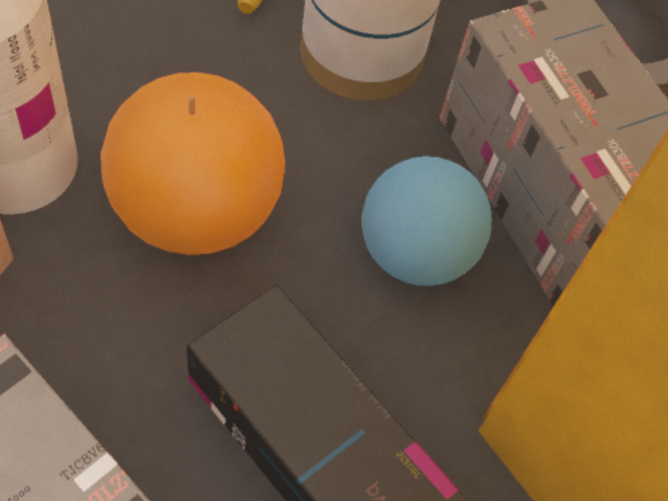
Pick the nearer of the spot at pixel (82, 116) and the ball @ (426, 220). Tell me briefly. -> the ball @ (426, 220)
What is the distance between the camera and the spot at pixel (49, 261)? Tell me briefly. -> Close to 18.3 inches.
What's the distance from my viewpoint to the box @ (553, 125)? Tell me briefly. -> 17.3 inches from the camera.
What's the range from the camera to the spot at pixel (510, 309)? Tell me briefly. -> About 18.8 inches from the camera.
From the ball @ (426, 220), how far is the spot at pixel (343, 86)? Tell me briefly. -> About 4.8 inches.
closer to camera: the spot at pixel (648, 118) or the spot at pixel (343, 86)? Tell me briefly. -> The spot at pixel (648, 118) is closer to the camera.
